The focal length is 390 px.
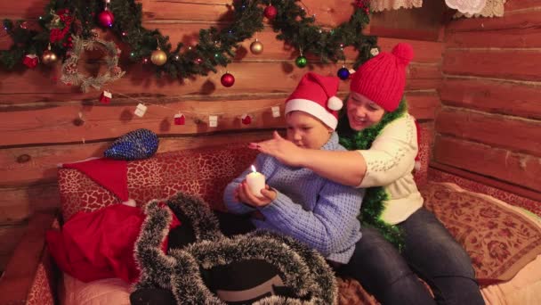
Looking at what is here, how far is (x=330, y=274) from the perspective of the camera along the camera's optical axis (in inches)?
54.0

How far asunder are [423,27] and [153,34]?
77.9 inches

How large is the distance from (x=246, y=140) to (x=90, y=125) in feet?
2.90

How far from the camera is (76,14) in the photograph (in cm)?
172

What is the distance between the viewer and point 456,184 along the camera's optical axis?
108 inches

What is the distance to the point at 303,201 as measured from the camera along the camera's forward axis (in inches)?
63.1

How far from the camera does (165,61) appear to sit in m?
1.92

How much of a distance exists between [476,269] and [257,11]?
5.41 ft

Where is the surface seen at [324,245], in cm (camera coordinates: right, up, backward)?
(20, -34, -145)

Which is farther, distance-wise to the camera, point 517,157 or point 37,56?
point 517,157

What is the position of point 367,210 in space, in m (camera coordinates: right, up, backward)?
(0.43, -0.26, -1.75)

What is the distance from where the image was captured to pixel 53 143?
6.45 feet

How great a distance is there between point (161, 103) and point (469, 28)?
2.26m

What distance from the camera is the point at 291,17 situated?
7.39 ft

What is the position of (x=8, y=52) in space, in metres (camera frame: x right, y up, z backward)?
(-1.12, 0.43, -1.69)

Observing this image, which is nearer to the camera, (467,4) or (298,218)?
(298,218)

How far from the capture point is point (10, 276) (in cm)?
134

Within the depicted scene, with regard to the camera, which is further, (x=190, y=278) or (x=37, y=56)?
(x=37, y=56)

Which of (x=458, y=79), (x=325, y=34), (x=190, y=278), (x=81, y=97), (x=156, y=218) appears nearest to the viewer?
(x=190, y=278)

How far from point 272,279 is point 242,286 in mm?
107

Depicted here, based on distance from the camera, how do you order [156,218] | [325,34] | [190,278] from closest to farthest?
[190,278]
[156,218]
[325,34]

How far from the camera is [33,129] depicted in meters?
1.91

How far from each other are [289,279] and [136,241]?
58 cm
